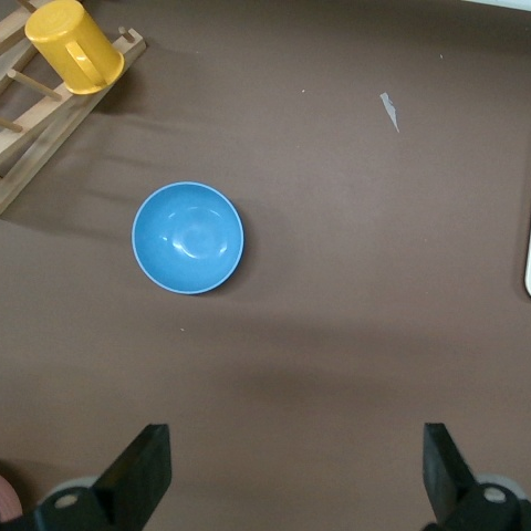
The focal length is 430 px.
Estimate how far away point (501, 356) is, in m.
0.576
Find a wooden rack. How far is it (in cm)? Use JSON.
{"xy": [1, 50], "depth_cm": 51.4}
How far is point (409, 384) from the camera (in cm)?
57.7
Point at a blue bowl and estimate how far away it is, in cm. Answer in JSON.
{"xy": [187, 229], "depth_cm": 54.9}
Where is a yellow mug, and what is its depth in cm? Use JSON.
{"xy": [64, 33], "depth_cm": 43.5}
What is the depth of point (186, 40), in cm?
55.0
